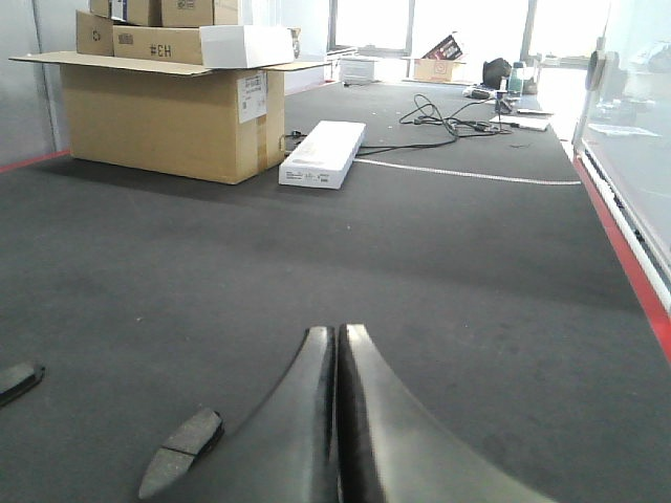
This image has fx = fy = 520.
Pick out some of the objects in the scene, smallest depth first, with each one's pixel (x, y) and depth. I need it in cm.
- gray plastic object: [197, 435]; 45.8 cm
- white cardboard box: [223, 46]; 96.7 cm
- small brown cardboard box: [176, 45]; 110.1 cm
- large brown cardboard box: [195, 122]; 111.8 cm
- small brown cardboard box: [94, 36]; 119.2 cm
- long white box: [324, 158]; 121.6 cm
- black cable: [425, 112]; 224.1 cm

